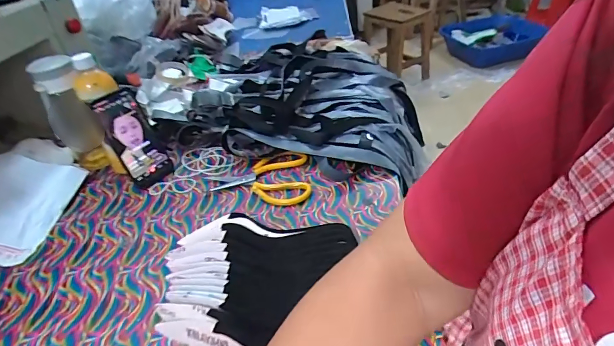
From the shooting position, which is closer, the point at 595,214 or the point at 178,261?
the point at 595,214

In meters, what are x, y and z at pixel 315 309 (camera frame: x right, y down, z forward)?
(0.006, 0.098, 0.277)

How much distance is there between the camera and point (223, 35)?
1238 millimetres

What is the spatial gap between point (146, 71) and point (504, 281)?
1.074m

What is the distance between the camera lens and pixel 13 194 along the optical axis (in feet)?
2.077

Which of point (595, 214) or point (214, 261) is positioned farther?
point (214, 261)

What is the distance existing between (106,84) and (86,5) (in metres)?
0.536

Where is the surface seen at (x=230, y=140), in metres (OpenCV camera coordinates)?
(-0.142, -0.060, 0.716)

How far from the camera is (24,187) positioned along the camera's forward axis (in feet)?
2.118

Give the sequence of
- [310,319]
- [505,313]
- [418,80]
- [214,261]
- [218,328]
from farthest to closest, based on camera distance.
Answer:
[418,80]
[214,261]
[218,328]
[310,319]
[505,313]

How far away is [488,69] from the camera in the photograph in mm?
2326

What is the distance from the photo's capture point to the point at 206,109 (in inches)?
28.85

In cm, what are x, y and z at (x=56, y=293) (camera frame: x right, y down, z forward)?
(-33.8, 16.2, 51.7)

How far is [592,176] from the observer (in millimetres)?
175

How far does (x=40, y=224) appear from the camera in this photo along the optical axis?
62.0 cm

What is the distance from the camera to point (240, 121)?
0.712 meters

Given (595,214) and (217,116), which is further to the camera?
(217,116)

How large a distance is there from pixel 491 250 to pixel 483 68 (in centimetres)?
241.9

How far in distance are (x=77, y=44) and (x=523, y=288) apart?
90.3 centimetres

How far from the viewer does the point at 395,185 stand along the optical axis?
62.5 centimetres

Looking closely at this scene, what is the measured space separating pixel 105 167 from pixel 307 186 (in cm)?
40.4

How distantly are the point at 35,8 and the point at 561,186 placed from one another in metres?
0.853

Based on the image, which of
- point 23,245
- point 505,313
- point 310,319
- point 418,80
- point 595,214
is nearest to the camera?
point 595,214
